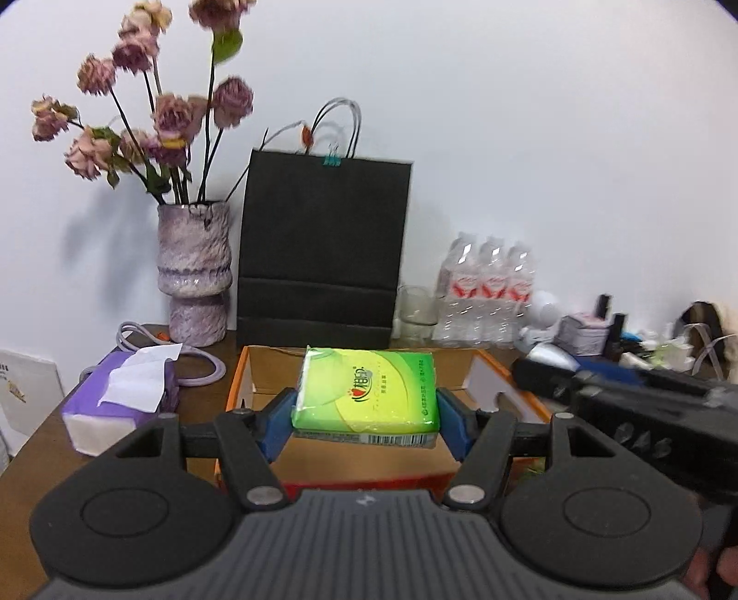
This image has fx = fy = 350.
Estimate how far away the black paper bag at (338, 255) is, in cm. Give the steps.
Actual size ≈ 24.7 cm
Endpoints: (240, 247), (400, 261)
Size in pixels = √((400 − 240)² + (261 − 247)²) = 161 px
Distance from the camera = focal length × actual size / size in pixels = 350 × 24.7 / 161 = 53.7 cm
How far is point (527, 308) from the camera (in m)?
0.66
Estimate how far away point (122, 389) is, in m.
0.28
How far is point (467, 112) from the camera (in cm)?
56.2
